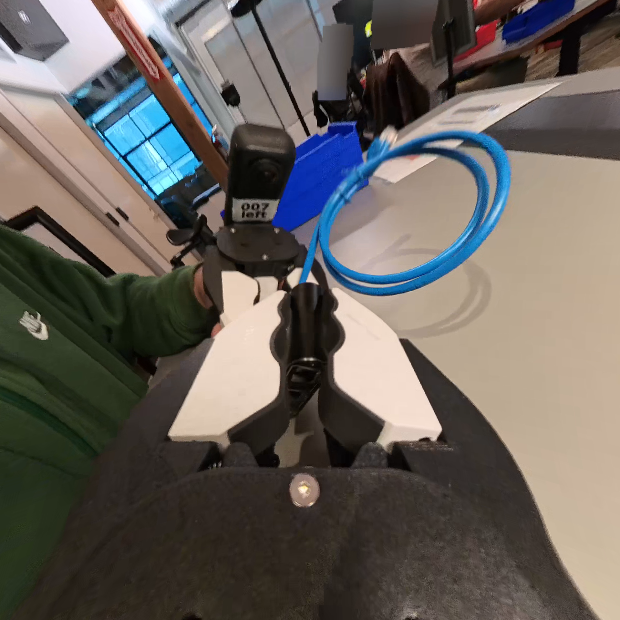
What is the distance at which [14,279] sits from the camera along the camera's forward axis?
285 millimetres

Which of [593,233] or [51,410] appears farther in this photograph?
[51,410]

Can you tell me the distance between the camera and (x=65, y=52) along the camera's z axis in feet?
9.84

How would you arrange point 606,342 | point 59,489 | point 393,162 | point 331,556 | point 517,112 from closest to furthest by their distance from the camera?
point 331,556, point 606,342, point 59,489, point 517,112, point 393,162

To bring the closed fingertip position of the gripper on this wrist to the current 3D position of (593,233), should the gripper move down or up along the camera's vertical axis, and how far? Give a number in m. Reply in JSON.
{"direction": "up", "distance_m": 0.048}

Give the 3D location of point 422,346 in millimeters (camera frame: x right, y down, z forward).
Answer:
(86, 28, 198)

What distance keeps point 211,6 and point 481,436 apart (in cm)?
771.1

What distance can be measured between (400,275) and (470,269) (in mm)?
127

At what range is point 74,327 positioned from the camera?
32.5 centimetres

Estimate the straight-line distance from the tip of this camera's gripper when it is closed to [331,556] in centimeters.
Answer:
11.3

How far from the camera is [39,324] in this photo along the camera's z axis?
0.28 meters

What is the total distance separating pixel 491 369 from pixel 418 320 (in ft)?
0.22

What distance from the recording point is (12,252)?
30.4cm

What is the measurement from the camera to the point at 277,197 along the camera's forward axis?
21.9 centimetres

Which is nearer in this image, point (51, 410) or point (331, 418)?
point (331, 418)

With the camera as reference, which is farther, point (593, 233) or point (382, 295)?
point (593, 233)

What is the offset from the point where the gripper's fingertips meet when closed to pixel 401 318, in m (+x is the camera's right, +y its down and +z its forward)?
(0.081, 0.016, 0.084)

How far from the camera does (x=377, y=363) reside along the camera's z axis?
0.274ft

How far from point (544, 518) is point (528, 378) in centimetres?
6.8

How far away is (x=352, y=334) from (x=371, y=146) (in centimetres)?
15.0

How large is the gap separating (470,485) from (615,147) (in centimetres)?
37.6

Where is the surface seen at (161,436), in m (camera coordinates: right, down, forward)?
(-0.036, 0.031, 0.063)

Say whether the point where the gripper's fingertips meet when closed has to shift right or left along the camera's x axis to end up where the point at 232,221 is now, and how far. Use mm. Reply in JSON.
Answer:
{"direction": "left", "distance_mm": 70}

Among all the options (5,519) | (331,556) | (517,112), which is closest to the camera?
(331,556)

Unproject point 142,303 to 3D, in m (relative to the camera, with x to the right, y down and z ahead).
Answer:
(-0.234, -0.009, 0.362)

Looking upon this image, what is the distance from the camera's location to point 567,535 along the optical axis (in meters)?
0.10

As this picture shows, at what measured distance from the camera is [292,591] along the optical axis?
3.9 cm
